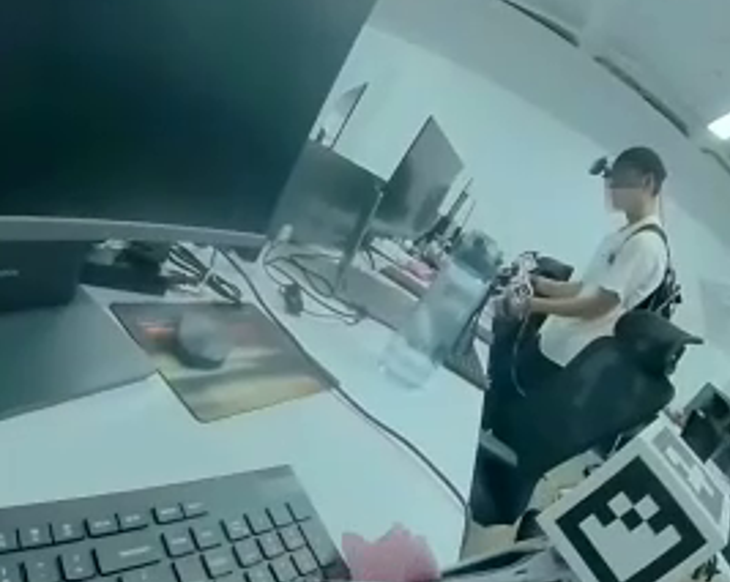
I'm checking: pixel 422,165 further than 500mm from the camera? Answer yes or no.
yes
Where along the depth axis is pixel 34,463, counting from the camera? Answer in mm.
Somewhere near 206mm.
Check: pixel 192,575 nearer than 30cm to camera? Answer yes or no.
yes
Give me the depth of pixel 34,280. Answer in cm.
That's 32.0cm.
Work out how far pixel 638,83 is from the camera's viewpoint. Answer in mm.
Estimated at 4259mm.
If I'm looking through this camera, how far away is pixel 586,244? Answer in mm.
4372mm from the camera.
